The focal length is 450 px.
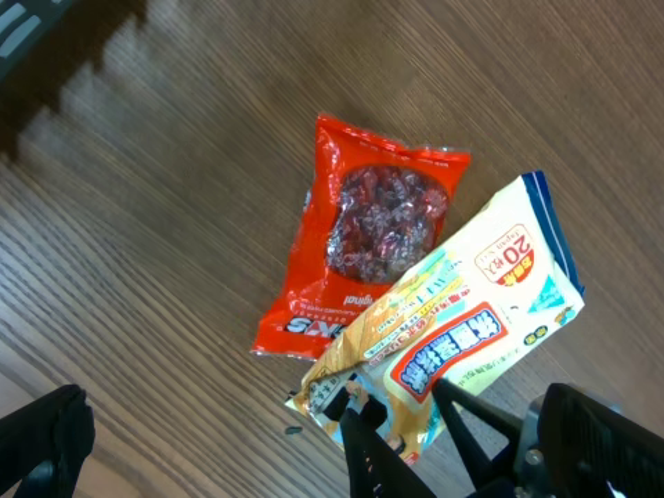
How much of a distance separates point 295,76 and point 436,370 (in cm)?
21.7

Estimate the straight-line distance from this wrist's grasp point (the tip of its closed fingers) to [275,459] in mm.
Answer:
272

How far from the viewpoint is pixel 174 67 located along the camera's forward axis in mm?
270

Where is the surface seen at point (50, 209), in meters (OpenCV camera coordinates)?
(-0.173, -0.024, 0.269)

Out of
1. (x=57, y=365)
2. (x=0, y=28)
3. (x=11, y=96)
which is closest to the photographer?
(x=0, y=28)

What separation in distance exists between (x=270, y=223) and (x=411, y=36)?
0.155 meters

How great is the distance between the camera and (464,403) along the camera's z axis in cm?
29.7

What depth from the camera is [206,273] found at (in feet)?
0.973

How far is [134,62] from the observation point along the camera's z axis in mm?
265

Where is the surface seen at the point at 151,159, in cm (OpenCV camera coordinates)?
(-11.3, -5.6, 27.6)

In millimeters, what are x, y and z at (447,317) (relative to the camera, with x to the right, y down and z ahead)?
(75, 44, 293)

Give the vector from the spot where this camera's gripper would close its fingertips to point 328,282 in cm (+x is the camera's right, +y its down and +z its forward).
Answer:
(0.2, -1.3, 18.7)

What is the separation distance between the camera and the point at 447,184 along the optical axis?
0.961 feet

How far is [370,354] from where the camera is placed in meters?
0.287

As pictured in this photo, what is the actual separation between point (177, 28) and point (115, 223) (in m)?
0.125

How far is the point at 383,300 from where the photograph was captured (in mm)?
283

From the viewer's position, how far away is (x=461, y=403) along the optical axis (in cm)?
29.9

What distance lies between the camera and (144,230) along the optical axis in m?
0.283

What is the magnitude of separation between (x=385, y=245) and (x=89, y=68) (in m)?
0.208

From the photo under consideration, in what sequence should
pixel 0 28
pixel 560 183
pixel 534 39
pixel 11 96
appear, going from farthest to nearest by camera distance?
pixel 560 183 > pixel 534 39 > pixel 11 96 > pixel 0 28

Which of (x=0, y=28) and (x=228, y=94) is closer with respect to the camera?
(x=0, y=28)

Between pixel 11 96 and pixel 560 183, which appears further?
pixel 560 183

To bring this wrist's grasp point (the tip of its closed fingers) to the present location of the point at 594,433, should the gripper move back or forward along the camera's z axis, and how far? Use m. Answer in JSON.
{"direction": "back", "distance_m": 0.017}

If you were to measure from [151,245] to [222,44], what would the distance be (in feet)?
0.437

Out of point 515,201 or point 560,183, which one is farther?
point 560,183

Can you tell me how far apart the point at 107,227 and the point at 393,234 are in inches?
7.12

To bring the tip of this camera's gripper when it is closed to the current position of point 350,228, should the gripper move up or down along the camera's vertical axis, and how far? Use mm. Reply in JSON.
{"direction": "up", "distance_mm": 46}
